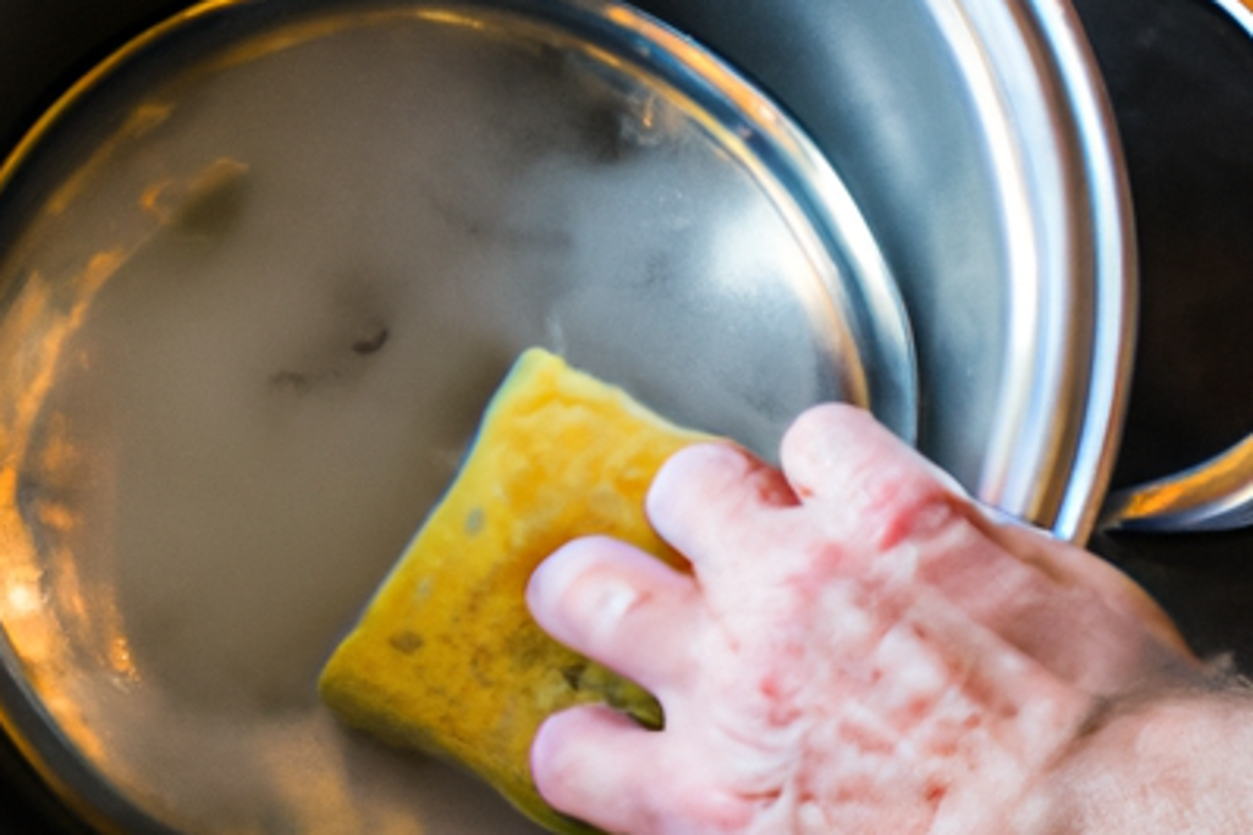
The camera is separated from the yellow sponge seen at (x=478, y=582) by 39.9cm.
